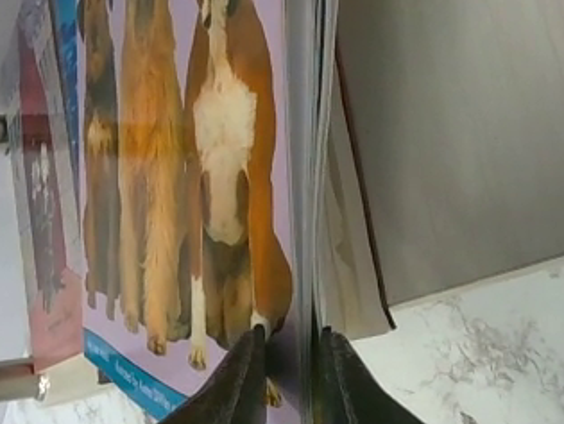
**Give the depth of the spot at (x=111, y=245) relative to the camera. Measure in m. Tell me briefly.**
About 0.248 m from the camera.

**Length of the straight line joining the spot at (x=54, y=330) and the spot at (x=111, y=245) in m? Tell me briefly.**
Best guess: 0.145 m.

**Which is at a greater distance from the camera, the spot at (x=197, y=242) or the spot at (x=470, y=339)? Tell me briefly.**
My answer is the spot at (x=470, y=339).

